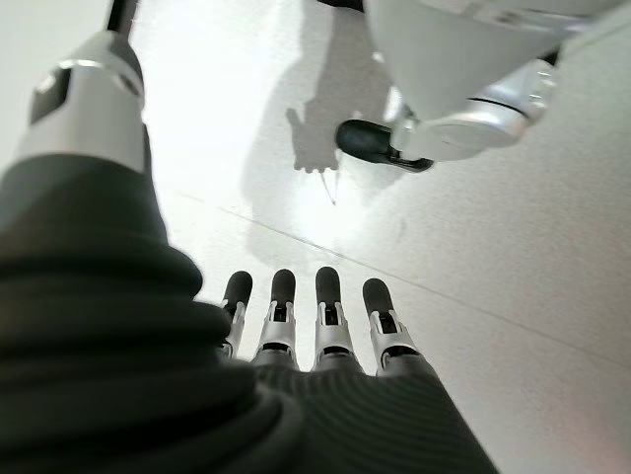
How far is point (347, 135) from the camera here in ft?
1.803

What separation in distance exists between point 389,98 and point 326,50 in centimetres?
15.0

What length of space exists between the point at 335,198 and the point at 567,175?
468 millimetres

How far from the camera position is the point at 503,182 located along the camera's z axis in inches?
23.12

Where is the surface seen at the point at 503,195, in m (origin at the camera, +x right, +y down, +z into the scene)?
(0.440, -0.093, 0.593)

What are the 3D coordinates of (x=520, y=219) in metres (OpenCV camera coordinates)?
(0.481, -0.043, 0.600)

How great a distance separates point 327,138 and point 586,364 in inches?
31.03

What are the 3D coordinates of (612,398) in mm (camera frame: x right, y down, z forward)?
(785, 382, 666)

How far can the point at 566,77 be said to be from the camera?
54.0cm

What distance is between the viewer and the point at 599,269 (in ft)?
2.004

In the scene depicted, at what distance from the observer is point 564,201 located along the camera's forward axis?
0.589m

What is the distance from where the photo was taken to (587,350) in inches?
25.47

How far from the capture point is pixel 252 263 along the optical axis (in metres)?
0.650

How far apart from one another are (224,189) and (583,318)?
84.5 centimetres

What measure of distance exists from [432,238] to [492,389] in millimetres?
393

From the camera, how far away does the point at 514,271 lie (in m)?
0.621

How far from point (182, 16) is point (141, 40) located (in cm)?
9.4

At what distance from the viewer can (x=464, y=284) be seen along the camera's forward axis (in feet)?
2.070
